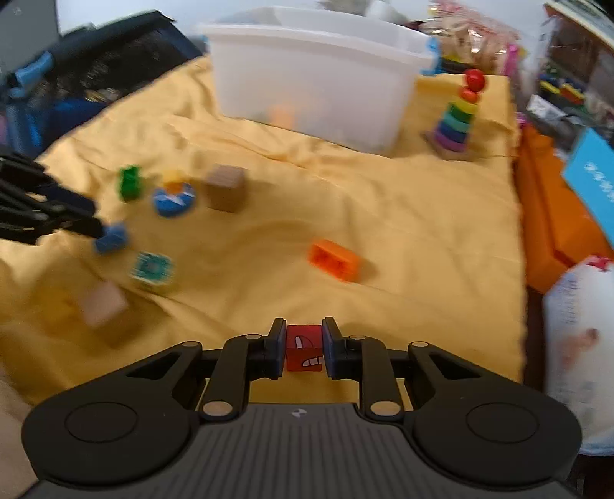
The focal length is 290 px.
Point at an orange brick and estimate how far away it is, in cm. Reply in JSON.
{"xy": [335, 260], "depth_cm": 19.5}
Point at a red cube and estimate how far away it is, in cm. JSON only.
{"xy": [303, 348], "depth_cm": 12.4}
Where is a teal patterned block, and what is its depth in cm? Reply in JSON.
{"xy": [151, 268], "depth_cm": 17.7}
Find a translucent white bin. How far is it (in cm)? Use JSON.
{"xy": [314, 77], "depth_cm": 24.9}
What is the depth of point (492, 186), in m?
0.28
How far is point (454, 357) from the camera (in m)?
0.08
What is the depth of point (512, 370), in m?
0.16
